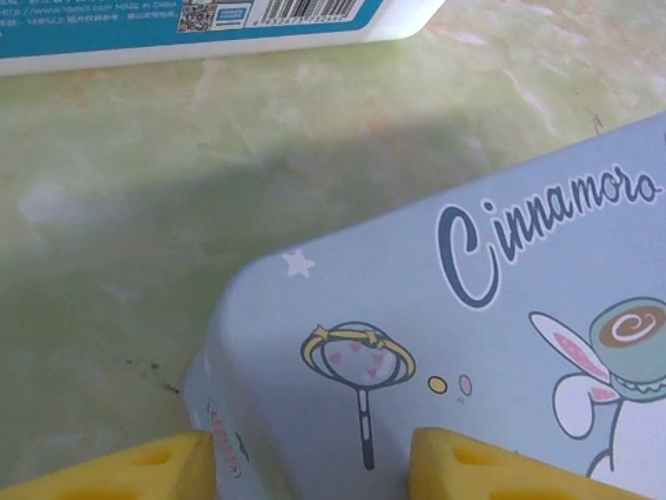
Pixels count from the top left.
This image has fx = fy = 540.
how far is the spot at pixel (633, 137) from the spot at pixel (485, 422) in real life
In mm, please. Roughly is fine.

104mm.

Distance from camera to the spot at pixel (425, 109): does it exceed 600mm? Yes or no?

No.

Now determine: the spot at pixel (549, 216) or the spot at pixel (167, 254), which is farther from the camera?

The spot at pixel (167, 254).

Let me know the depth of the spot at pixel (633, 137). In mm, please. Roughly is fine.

160mm.

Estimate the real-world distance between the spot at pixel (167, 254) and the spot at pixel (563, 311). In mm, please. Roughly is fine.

116mm.

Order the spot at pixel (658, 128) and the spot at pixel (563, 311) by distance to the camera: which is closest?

The spot at pixel (563, 311).

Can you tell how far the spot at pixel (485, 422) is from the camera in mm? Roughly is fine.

104mm.

